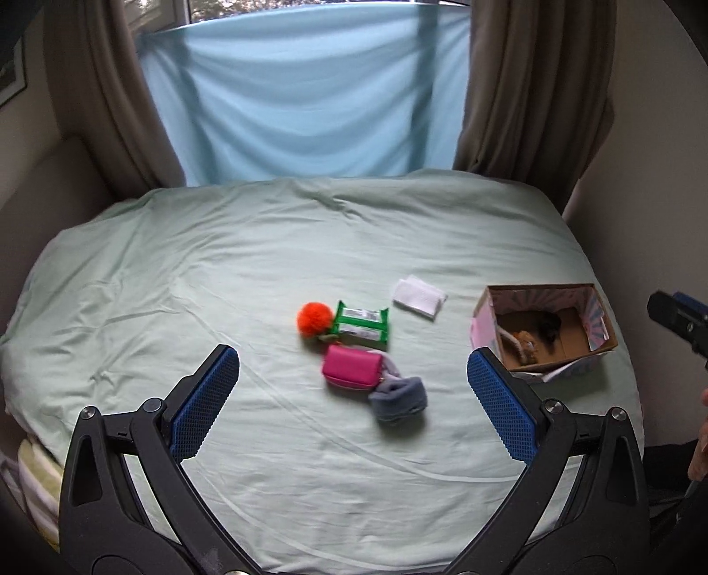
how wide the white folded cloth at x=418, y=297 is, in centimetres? 10.7 centimetres
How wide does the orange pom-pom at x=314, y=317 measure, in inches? 2.8 inches
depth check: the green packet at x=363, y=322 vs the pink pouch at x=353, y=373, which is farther the green packet
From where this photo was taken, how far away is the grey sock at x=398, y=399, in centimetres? 37.3 centimetres
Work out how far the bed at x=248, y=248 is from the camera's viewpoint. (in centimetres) 65.2 centimetres
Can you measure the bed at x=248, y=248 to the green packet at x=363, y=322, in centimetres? 35.8 centimetres
